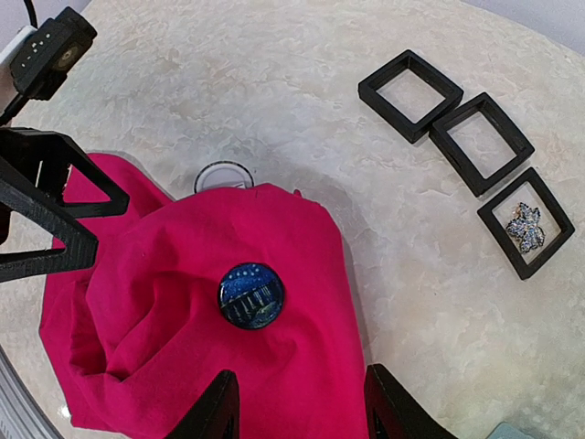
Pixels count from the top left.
Please estimate how far the point at (254, 13) lies from the silver jewel at pixel (526, 225).
A) 15.0 in
B) 32.9 in
C) 72.1 in
D) 158.3 in
=> A
Distance from camera to the garment at pixel (183, 329): does it exceed 3 in?
A) Yes
B) No
=> A
Report the depth value at the silver jewel at pixel (526, 225).
A) 19.3 in
B) 29.8 in
C) 8.1 in
D) 12.5 in
=> C
What's the range from the camera to the point at (97, 315)?
A) 13.0 in
B) 3.9 in
C) 7.2 in
=> C
Looking at this photo, what's the depth of the point at (384, 285)?
A) 5.7 in
B) 3.6 in
C) 13.8 in
D) 8.8 in
=> D
From where the camera is, is the round silver-rimmed disc at pixel (224, 176) the more distant one compared to the point at (254, 13)?
A) No
B) Yes
=> A
does the point at (226, 313) sit closer to the lens than the point at (266, 160) does
A) No
B) Yes
=> B
The garment at pixel (183, 329) from the round silver-rimmed disc at pixel (224, 176), distance?
A) 5.8 in
B) 12.4 in
C) 26.4 in
=> A
